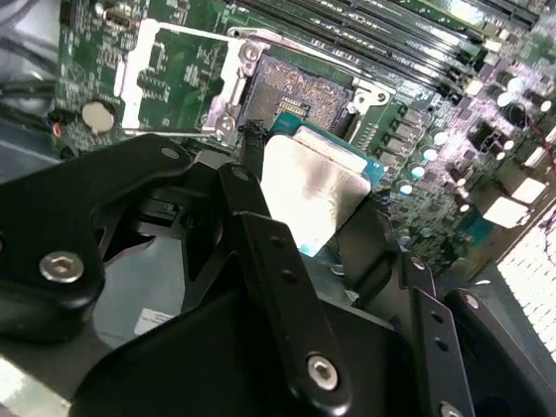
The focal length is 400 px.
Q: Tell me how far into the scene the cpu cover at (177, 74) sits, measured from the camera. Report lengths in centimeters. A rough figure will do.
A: It's roughly 24 centimeters from the lens.
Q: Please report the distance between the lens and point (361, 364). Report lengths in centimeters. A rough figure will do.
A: Its depth is about 8 centimeters.
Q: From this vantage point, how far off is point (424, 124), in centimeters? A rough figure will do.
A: That's 25 centimeters.
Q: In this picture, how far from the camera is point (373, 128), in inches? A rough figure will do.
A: About 10 inches from the camera.
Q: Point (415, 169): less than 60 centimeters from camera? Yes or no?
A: Yes.
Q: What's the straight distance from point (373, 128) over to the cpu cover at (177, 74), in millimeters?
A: Roughly 126 millimeters.
